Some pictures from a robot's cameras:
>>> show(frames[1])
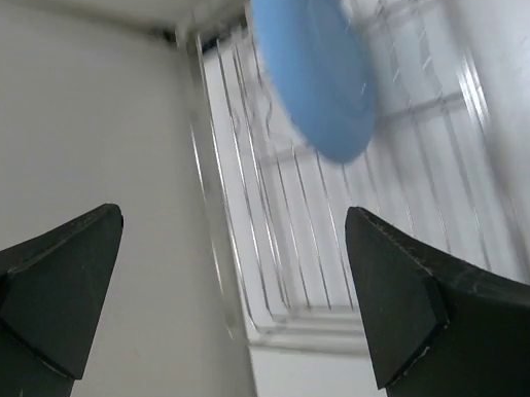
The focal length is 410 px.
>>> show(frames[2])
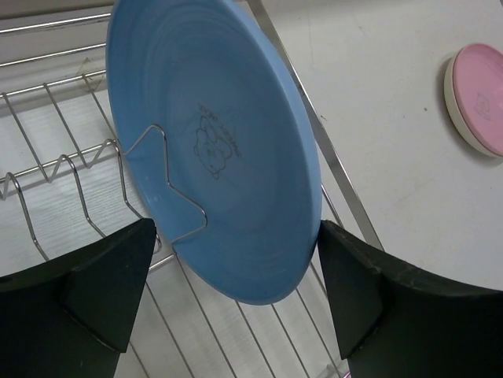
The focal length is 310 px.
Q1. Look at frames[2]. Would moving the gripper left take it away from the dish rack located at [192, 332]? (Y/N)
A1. N

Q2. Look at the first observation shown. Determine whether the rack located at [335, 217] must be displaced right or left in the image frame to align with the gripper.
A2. left

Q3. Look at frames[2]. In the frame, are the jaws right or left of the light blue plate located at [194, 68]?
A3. right

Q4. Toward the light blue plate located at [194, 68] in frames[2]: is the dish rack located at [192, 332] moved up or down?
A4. up

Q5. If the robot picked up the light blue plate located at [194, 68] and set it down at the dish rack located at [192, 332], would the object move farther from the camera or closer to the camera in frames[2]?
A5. farther

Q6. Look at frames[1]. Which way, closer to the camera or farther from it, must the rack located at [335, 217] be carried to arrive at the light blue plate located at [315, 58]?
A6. closer

